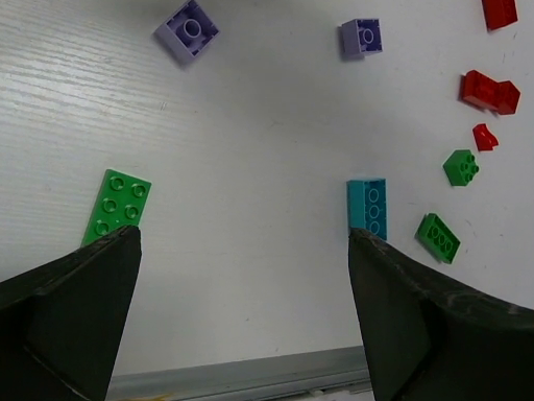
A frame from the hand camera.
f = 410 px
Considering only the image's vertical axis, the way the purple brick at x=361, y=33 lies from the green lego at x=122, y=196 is up.
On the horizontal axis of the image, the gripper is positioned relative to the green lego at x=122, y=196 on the right.
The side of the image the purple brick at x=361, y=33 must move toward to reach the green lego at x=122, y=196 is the left.
